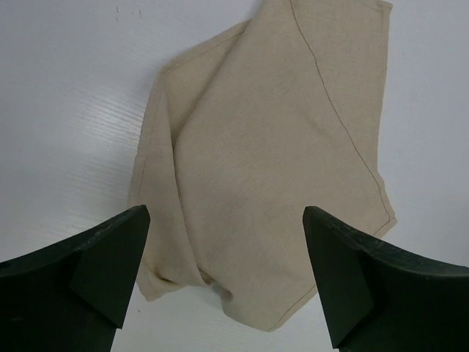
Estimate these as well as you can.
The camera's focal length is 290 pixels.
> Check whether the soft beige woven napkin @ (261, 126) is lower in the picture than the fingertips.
No.
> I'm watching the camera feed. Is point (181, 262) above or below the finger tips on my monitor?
Below.
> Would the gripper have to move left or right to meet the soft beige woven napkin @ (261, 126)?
Right.
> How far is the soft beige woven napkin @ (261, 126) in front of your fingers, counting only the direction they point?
16.2 centimetres.
